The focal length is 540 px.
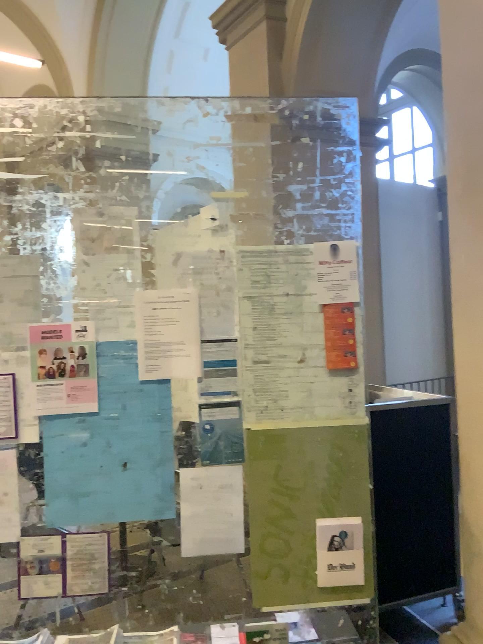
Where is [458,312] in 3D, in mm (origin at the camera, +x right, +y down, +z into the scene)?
(935, -13, 2301)

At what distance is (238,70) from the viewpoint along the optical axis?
4613mm

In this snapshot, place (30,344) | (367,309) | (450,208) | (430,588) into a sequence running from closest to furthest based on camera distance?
(30,344) → (450,208) → (430,588) → (367,309)

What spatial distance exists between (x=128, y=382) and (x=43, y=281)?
17.1 inches

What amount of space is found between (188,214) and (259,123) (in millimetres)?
406

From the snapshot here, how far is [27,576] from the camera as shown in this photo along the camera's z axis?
1743 mm

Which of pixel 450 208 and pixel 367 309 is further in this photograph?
pixel 367 309

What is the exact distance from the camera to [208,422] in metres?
1.81

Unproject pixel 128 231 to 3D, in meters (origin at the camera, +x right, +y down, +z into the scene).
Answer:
(-0.38, -0.28, 1.80)

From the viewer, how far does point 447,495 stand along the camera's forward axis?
2.84 meters

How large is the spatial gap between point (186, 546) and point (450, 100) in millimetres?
2024

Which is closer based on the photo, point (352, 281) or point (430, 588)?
point (352, 281)

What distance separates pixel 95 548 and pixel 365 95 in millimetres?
3785

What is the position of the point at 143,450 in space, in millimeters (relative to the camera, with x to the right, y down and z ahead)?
(-325, 454, 1794)

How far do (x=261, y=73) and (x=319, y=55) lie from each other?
46 centimetres

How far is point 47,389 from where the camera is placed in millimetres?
1738

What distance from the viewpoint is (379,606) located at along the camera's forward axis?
2.69 m

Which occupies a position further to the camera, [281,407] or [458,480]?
[458,480]

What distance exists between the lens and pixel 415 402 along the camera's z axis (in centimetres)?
279

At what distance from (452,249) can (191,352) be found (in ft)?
4.11

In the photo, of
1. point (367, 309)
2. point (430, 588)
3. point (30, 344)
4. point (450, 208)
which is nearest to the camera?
point (30, 344)

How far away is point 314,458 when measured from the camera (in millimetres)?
1839

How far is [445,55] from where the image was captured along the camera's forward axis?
7.43 feet
